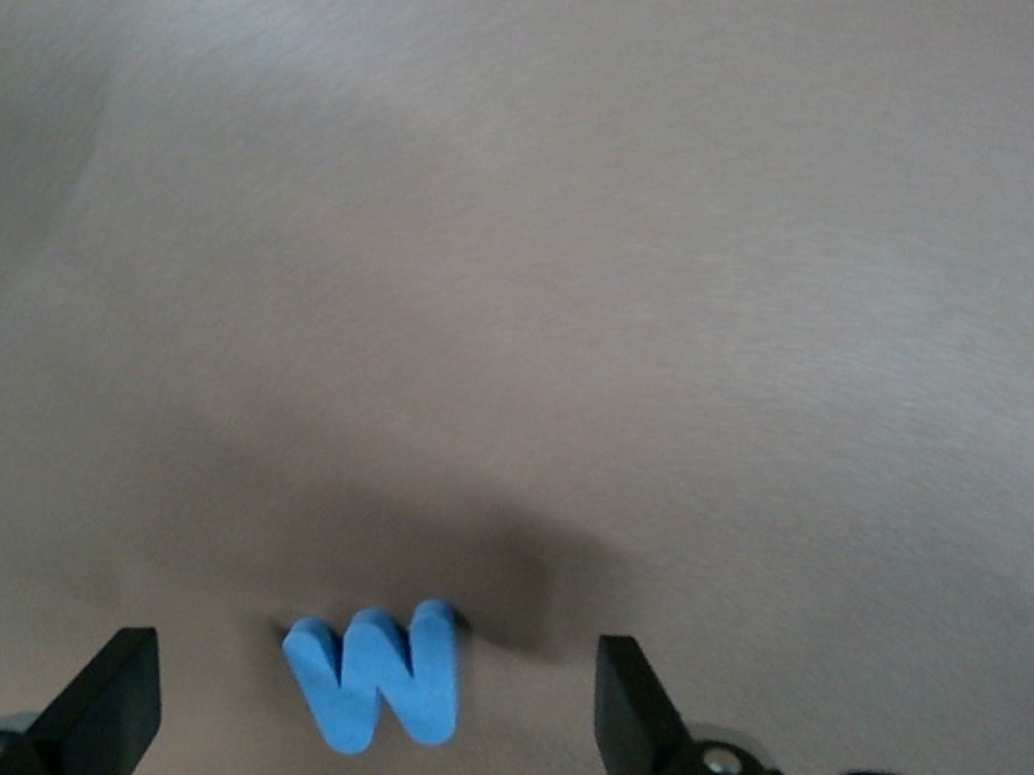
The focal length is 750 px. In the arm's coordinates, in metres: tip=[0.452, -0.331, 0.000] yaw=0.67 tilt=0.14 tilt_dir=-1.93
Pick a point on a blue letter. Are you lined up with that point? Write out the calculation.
Blue letter: pixel (346, 689)
Going straight down, the gripper lands at: (380, 669)
Offset right in the image: about -0.009 m
Offset up in the image: about -0.006 m
Image right, in the arm's axes = (cos(yaw), sin(yaw)) = (cos(0.67), sin(0.67)) = (0.784, 0.621)
Image up, in the arm's axes = (-sin(yaw), cos(yaw)) = (-0.621, 0.784)
Move = offset right * image right + offset up * image up = -0.009 * (0.784, 0.621) + (-0.006) * (-0.621, 0.784) = (-0.003, -0.010) m
New position = tip + move = (0.452, -0.331) + (-0.003, -0.010) = (0.449, -0.341) m
Length of the move = sqrt((-0.003)^2 + (-0.010)^2) = 0.010 m
Lined up (within 0.02 m)? 0.010 < 0.02, so yes
